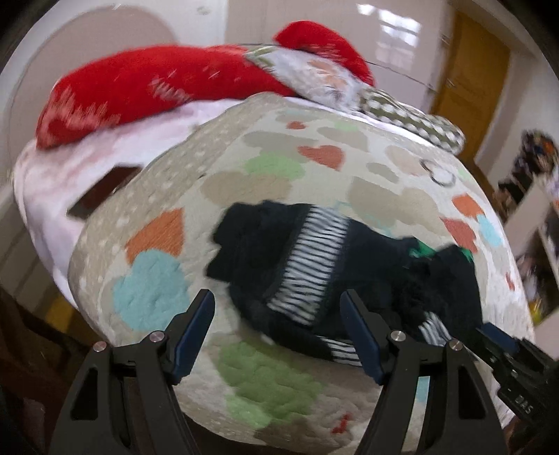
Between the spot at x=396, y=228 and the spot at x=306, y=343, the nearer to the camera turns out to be the spot at x=306, y=343.
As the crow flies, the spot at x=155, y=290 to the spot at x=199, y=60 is 64cm.
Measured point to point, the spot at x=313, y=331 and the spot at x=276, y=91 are 72cm apart.
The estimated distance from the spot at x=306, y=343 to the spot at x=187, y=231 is 17cm.
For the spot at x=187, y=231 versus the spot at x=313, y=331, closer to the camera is the spot at x=313, y=331.
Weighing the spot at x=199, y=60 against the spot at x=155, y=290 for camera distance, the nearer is the spot at x=155, y=290.
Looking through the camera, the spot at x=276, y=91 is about 61cm away.
